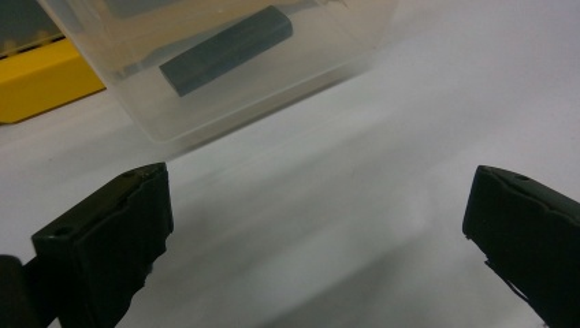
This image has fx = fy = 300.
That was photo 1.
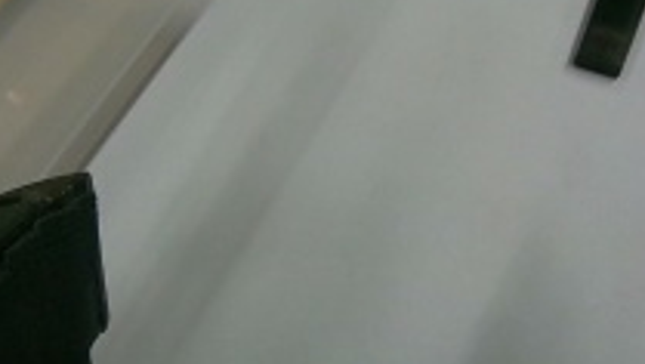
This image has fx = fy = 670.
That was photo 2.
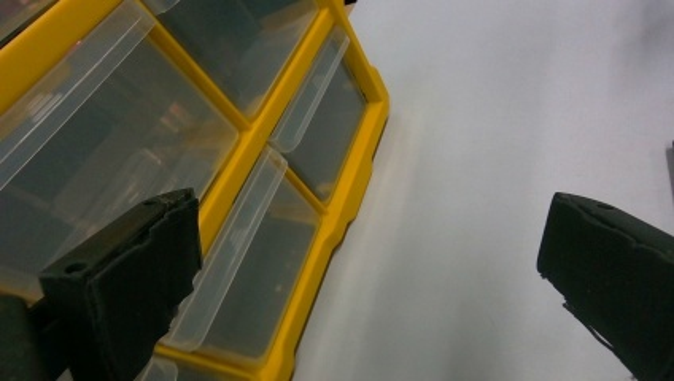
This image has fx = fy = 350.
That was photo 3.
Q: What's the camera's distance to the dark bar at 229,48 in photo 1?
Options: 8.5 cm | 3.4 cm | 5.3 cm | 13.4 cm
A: 13.4 cm
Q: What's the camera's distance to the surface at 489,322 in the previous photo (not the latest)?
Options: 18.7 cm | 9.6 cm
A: 18.7 cm
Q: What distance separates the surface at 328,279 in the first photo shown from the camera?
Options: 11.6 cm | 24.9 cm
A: 11.6 cm
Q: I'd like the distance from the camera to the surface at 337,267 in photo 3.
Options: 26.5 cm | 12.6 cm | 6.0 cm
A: 26.5 cm
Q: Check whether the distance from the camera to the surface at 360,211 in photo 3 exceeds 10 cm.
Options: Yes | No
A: Yes
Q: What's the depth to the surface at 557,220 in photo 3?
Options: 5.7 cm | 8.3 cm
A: 8.3 cm
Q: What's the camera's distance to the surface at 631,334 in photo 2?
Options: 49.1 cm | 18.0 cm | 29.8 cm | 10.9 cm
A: 18.0 cm
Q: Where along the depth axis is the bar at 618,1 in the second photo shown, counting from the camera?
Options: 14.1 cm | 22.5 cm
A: 22.5 cm
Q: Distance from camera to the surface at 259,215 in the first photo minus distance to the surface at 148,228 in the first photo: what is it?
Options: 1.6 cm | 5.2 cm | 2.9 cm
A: 5.2 cm
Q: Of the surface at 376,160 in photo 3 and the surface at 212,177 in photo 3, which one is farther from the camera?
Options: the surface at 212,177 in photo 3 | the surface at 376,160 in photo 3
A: the surface at 376,160 in photo 3
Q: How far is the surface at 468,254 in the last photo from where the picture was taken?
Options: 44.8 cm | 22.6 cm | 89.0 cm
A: 22.6 cm
